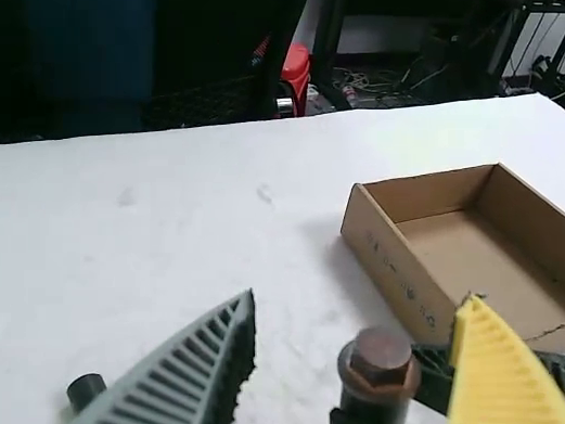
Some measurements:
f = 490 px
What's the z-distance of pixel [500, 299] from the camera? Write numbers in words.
forty-six centimetres

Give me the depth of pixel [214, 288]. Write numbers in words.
forty-one centimetres

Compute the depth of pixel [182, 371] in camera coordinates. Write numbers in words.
ten centimetres

